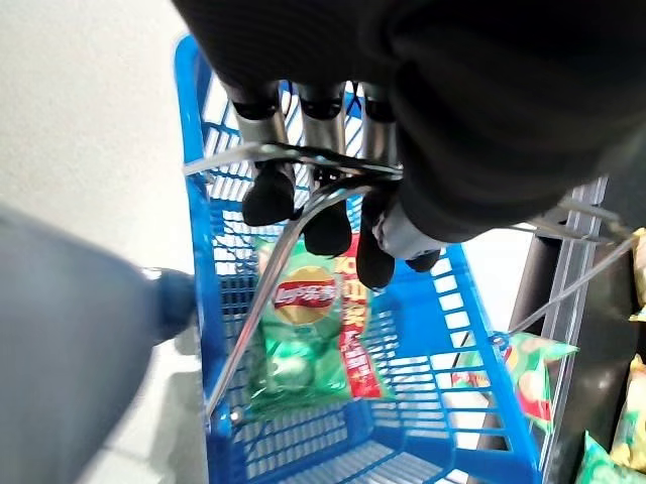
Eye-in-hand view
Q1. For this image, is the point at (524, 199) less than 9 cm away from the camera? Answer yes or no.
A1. Yes

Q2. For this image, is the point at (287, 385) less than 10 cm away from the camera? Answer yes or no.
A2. No

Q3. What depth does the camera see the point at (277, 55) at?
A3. 6.8 cm

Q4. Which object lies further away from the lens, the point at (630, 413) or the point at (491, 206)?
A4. The point at (630, 413)

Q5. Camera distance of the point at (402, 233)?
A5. 9.8 cm

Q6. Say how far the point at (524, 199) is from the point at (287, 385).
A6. 27.1 cm

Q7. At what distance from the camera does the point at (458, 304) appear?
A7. 35.2 cm

